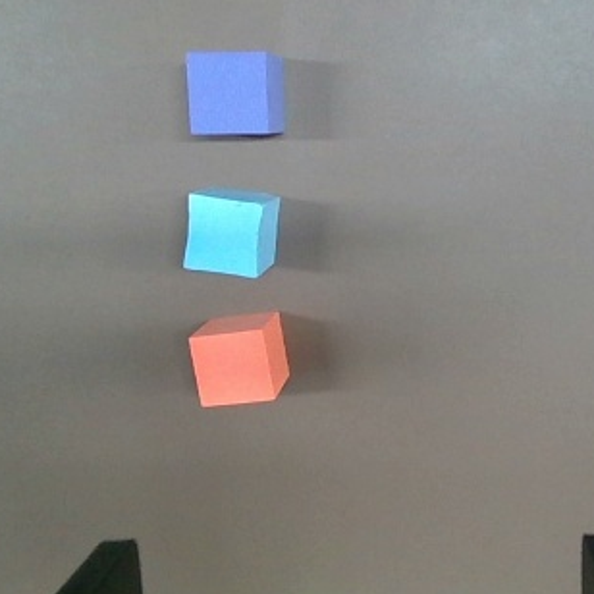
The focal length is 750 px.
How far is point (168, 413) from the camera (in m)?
0.679
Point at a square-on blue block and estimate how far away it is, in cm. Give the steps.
Position in the image: (234, 85)
Edges: (188, 93), (282, 93)
Apparent size = 282 − 188 = 94 px
Actual size ≈ 7.0 cm
Depth = focal length × actual size ÷ apparent size = 750 × 7.0 ÷ 94 = 55.9 cm
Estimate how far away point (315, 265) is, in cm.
64.2
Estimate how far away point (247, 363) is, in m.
0.602
